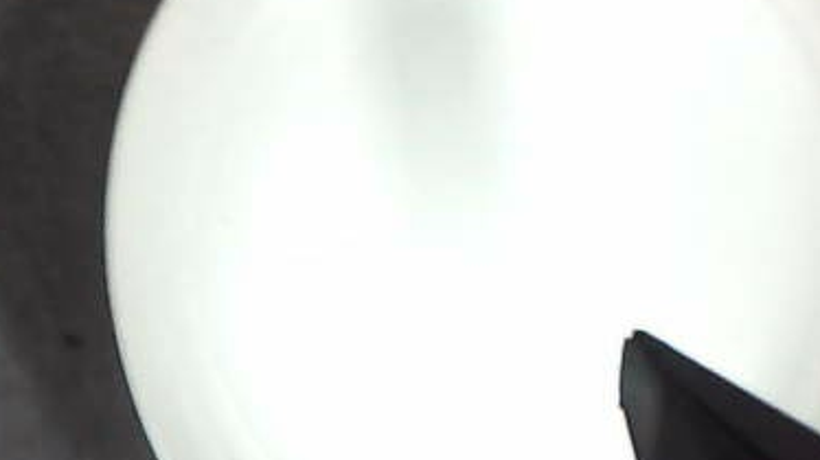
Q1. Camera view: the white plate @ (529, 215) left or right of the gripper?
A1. Right

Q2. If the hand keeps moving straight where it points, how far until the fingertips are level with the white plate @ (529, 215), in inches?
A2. About 4.6 inches

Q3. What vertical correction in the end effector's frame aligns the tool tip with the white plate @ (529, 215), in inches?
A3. 1.4 inches down

